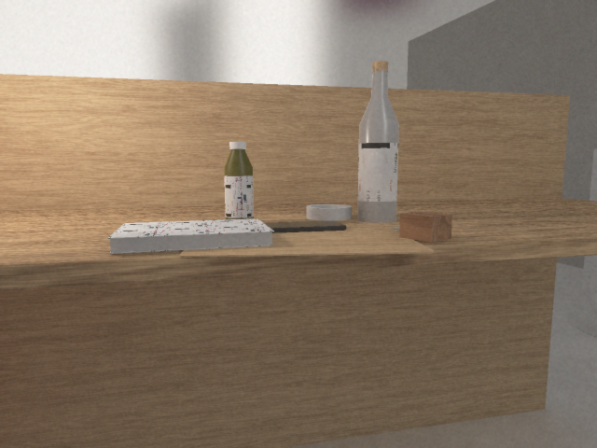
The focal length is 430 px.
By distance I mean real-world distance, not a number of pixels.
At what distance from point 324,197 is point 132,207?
1.720ft

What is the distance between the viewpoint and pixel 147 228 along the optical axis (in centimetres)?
60.2

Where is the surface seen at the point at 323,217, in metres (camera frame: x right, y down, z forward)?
(0.049, -0.012, 0.849)

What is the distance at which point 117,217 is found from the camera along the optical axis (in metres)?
0.922

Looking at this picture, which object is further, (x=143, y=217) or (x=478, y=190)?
(x=478, y=190)

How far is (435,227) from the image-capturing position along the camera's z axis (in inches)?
23.45

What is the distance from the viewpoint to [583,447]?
1313 millimetres

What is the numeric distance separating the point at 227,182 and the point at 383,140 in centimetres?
29.9

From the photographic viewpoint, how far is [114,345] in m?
1.168

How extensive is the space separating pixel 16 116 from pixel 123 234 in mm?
737

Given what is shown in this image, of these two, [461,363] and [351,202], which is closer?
[351,202]

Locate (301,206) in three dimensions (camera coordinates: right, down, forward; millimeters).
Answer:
(9, -46, 1136)

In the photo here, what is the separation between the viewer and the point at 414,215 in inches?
24.13

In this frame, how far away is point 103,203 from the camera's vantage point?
1114mm

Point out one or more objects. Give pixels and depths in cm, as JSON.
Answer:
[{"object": "book", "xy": [189, 235], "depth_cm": 54.7}, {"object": "phone", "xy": [306, 226], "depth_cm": 69.7}, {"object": "block", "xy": [425, 226], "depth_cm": 59.8}, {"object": "bottle", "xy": [378, 153], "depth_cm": 79.8}]

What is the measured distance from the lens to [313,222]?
0.742m

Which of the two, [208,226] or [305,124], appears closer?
[208,226]

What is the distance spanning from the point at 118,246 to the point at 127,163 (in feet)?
2.147
